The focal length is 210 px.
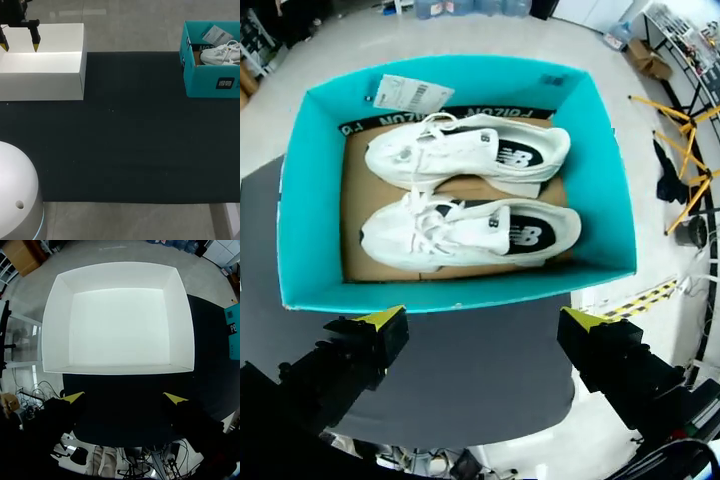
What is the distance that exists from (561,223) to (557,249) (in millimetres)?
40

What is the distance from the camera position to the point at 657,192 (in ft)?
4.084

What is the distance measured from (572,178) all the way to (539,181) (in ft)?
0.230

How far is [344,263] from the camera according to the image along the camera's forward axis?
11.90 inches

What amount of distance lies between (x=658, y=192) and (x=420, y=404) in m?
1.953

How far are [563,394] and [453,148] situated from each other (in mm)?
495

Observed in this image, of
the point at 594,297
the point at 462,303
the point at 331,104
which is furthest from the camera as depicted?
the point at 594,297

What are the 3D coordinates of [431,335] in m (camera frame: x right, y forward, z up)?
(-0.080, 0.318, -0.158)

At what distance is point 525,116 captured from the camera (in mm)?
335

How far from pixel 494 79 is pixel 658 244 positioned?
1726mm

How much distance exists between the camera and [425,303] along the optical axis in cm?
18.3

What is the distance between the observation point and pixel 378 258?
0.263 m

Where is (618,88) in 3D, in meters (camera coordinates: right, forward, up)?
(1.291, 1.273, 1.409)

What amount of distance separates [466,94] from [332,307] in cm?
32.6

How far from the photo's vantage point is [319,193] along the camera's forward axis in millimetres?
236

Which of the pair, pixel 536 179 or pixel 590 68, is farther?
pixel 590 68

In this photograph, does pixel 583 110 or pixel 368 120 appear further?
pixel 368 120

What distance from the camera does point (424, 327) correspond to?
31.8 centimetres

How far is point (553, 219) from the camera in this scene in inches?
10.51

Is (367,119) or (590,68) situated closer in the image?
(367,119)

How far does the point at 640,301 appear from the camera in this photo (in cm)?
119.4

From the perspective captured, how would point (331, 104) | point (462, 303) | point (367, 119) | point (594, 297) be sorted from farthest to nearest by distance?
point (594, 297), point (367, 119), point (331, 104), point (462, 303)

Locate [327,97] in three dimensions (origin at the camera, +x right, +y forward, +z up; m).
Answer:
(-0.221, 0.192, 0.203)
